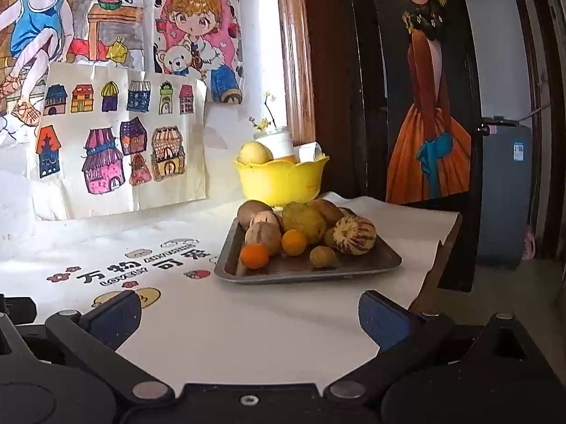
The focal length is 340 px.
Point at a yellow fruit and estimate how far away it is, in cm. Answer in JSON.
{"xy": [254, 152], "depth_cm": 64.3}
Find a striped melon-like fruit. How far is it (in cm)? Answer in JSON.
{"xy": [356, 234], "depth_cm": 37.4}
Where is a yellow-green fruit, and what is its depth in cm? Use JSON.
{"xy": [305, 220], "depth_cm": 44.1}
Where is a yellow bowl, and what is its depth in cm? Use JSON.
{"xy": [278, 181], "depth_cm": 65.3}
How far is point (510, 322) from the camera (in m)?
0.07
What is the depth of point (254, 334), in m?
0.25
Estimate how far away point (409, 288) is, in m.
0.30
